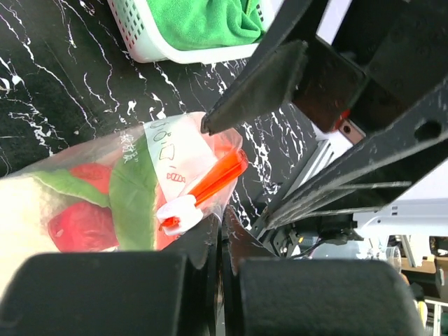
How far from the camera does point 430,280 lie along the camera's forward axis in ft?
11.664

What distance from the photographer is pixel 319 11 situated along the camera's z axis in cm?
14.3

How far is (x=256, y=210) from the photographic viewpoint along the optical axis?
53.0 cm

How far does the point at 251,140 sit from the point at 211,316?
487 millimetres

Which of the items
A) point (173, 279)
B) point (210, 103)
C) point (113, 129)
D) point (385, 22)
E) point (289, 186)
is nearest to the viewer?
point (173, 279)

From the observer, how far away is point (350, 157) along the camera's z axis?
0.398 feet

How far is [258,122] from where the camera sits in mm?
566

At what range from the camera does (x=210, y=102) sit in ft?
1.548

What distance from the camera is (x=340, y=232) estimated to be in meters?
0.510

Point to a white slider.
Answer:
(176, 213)

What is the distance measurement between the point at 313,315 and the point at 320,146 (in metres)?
0.797

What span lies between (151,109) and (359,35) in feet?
0.968

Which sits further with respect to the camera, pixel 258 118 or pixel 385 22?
pixel 258 118

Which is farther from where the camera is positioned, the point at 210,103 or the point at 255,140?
the point at 255,140

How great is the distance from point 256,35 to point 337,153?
518 mm

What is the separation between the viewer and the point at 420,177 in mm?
136

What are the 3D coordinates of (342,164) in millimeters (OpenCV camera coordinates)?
(53, -3, 122)

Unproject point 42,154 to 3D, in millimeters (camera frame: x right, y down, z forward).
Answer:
(-192, -17, 285)
